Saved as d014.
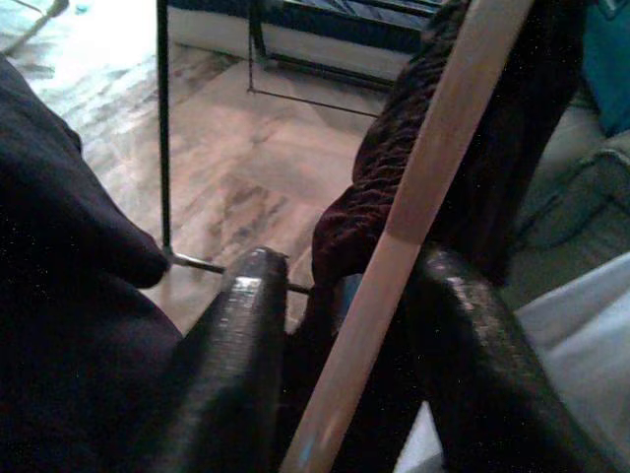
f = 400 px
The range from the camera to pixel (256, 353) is 6 centimeters.
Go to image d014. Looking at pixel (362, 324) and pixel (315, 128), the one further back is pixel (315, 128).
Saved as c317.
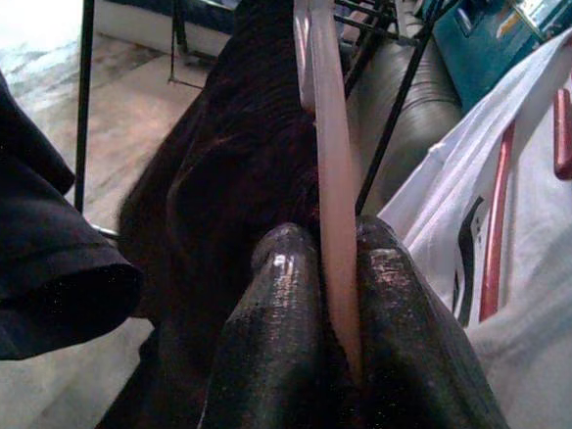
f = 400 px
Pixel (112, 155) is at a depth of 100 centimeters.
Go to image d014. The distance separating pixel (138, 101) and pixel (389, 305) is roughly 119 centimeters.
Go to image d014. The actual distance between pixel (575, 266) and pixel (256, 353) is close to 60 centimeters.
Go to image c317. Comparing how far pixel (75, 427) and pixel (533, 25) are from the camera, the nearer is pixel (533, 25).
